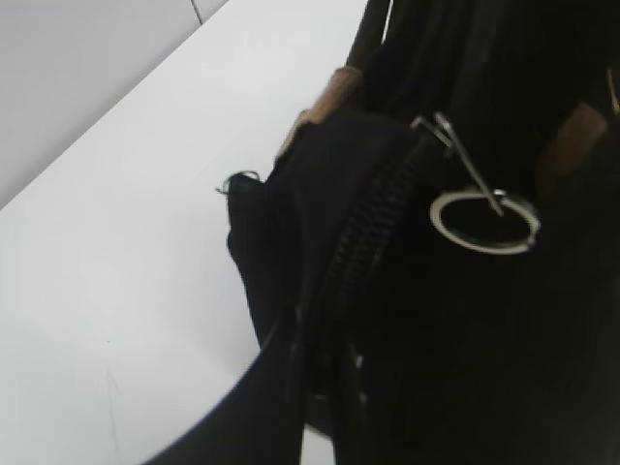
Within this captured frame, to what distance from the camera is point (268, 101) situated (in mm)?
447

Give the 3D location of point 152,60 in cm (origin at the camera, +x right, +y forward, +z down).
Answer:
(-17.9, 54.4, -17.7)

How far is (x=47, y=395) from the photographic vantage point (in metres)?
0.310

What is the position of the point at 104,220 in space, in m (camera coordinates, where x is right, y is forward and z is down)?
(-0.171, 0.398, 0.003)

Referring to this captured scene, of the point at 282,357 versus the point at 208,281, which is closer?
the point at 282,357

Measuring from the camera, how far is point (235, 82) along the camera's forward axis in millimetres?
477

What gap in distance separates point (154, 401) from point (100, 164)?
0.801 ft

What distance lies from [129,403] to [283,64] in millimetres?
334

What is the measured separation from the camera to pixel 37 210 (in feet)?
1.392

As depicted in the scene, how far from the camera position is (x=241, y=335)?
0.305 metres

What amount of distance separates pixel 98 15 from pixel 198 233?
269mm

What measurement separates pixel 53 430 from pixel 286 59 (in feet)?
1.211

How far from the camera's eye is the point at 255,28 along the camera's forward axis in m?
0.529

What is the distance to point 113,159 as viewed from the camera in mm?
446

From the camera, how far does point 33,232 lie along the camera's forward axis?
40.9cm

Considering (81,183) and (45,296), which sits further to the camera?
(81,183)

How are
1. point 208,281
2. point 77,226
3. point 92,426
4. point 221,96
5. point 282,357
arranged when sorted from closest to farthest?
point 282,357, point 92,426, point 208,281, point 77,226, point 221,96

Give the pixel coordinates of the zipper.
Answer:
[373, 228]
